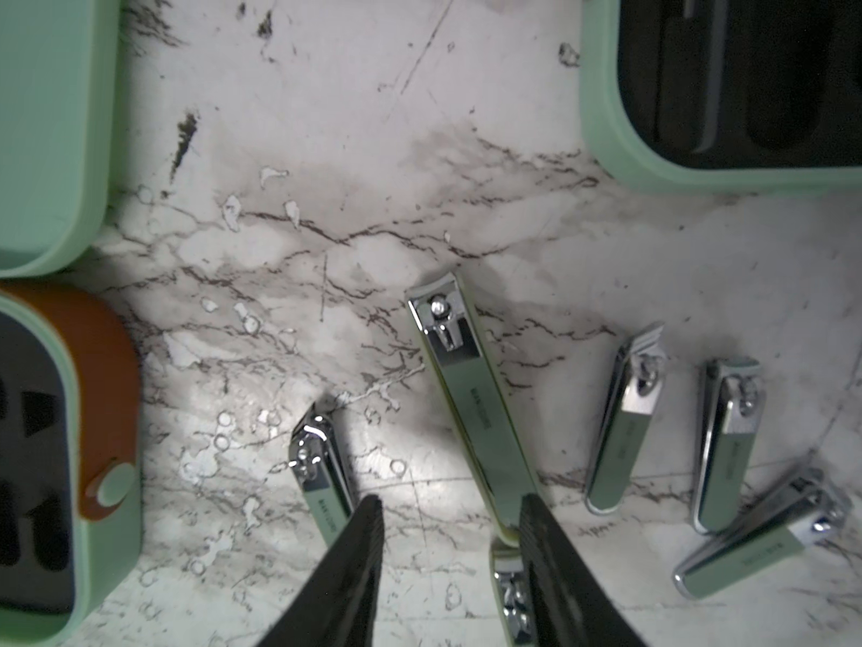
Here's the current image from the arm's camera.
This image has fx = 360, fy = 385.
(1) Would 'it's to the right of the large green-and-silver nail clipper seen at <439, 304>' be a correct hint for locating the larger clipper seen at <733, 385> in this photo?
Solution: Yes.
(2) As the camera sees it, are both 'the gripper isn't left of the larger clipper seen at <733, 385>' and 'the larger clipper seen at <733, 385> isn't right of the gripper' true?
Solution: No.
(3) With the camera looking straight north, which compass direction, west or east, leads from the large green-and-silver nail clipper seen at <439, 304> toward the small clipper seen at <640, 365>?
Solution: East.
